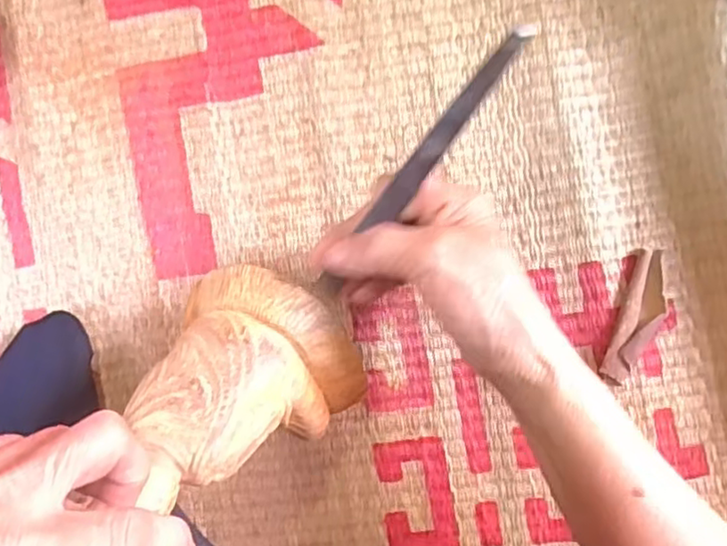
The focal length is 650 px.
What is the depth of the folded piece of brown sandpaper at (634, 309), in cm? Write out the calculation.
Endpoints: (662, 250), (619, 385)
Actual span ≈ 8.3 cm
Span in the image = √((662 − 619)² + (385 − 250)²) = 142 px
Depth = focal length × actual span ÷ span in the image = 650 × 8.3 ÷ 142 = 38.0 cm
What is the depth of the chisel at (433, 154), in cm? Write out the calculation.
Endpoints: (523, 26), (324, 293)
Actual span ≈ 16.0 cm
Span in the image = √((523 − 324)² + (293 − 26)²) = 333 px
Depth = focal length × actual span ÷ span in the image = 650 × 16.0 ÷ 333 = 31.2 cm
